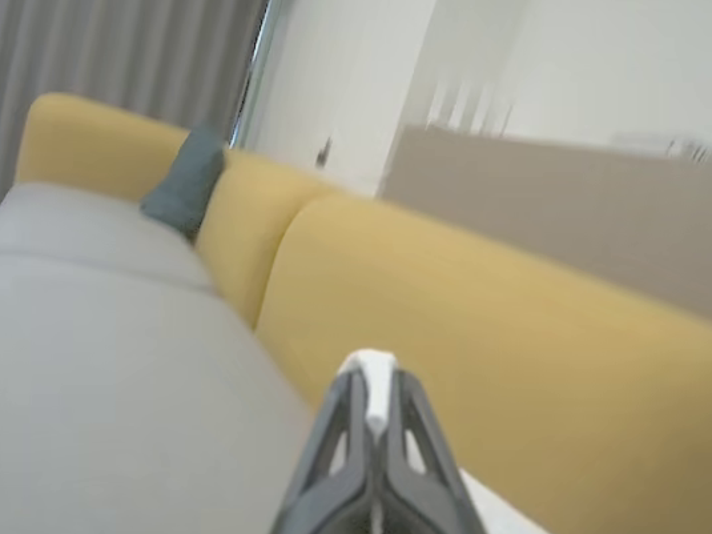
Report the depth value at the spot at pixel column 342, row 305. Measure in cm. 115.7 centimeters
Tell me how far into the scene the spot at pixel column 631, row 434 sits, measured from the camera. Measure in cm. 57.5 centimeters
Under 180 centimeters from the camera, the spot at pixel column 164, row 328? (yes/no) yes
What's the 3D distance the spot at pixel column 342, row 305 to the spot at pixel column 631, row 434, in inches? 25.6 inches
